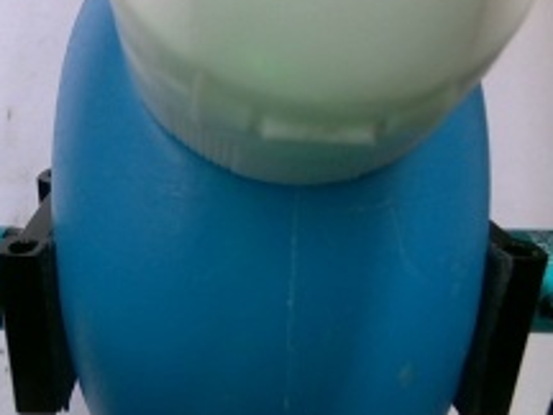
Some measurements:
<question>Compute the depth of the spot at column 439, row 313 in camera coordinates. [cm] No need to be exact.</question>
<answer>Its depth is about 8 centimeters.</answer>
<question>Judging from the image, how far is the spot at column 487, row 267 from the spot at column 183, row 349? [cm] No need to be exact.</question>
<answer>Approximately 5 centimeters.</answer>
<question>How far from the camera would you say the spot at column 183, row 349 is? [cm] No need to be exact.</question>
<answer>Depth: 7 centimeters.</answer>
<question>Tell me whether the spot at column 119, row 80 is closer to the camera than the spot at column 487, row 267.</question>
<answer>Yes.</answer>
